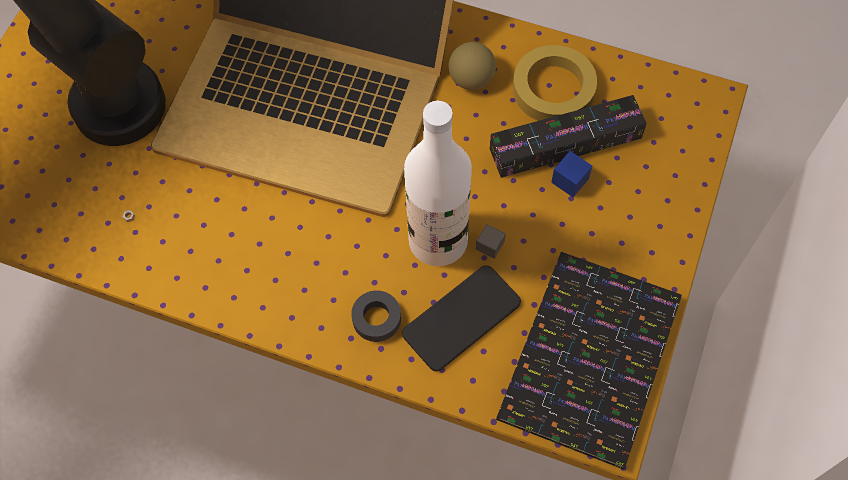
Could you estimate how far the box at (567, 135) is from the camera? approximately 1.4 m
distance camera the book at (590, 360) approximately 1.3 m
At what distance from the camera does the bottle at (438, 191) appear? approximately 1.2 m
Quick sanity check: the point at (31, 238) more than 0.6 m out from the camera? Write 1 for yes and 0 for no. 1
3 m: is the point at (654, 113) farther than that from the camera? Write 1 for yes and 0 for no. 0
Where along the depth axis is the point at (179, 85), counting from the camera? approximately 1.5 m
what is distance of the point at (483, 283) to the camera approximately 1.3 m
